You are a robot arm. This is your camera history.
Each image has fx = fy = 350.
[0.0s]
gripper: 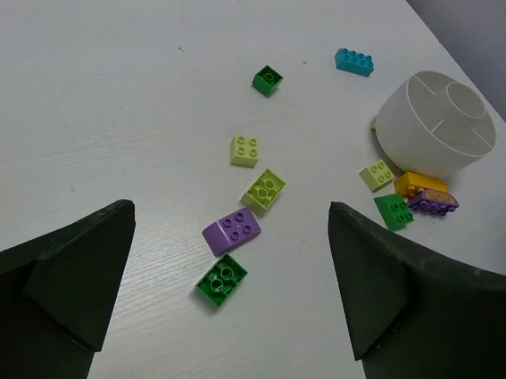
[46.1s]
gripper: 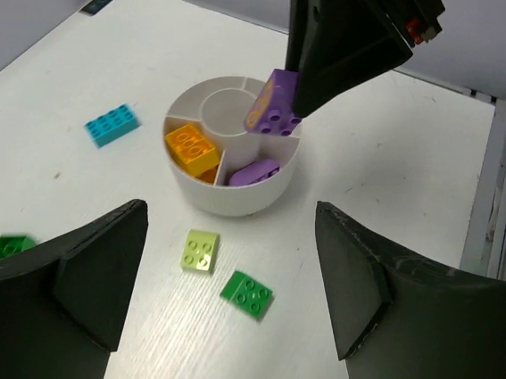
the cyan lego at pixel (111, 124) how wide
3.7 cm
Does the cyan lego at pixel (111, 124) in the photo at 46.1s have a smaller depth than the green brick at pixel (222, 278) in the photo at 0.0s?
No
